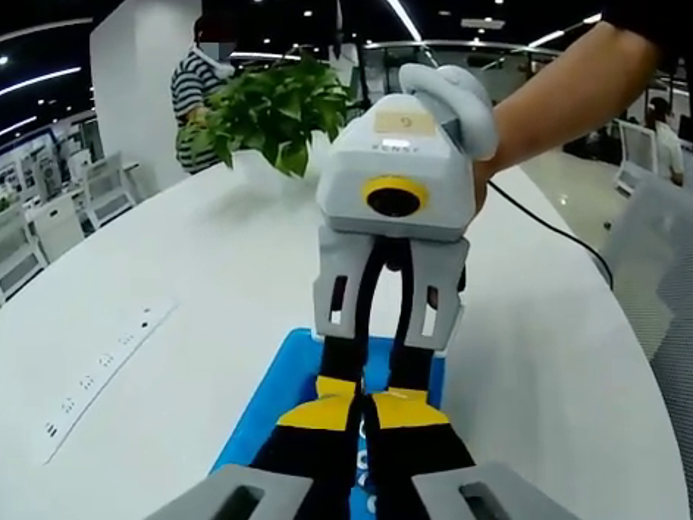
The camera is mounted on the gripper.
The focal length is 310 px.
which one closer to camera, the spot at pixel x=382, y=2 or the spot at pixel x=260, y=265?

The spot at pixel x=260, y=265

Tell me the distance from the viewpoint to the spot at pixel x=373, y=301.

About 0.350 metres

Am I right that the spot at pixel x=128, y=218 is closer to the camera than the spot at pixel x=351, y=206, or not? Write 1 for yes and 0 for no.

0

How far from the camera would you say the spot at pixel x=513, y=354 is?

About 0.253 metres

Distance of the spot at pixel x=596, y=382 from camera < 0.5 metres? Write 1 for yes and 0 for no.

1

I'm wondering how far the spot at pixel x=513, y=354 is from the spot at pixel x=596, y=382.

About 0.092 metres

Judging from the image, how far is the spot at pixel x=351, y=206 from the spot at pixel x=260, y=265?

About 0.332 metres

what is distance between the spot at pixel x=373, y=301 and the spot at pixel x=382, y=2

About 5.128 metres

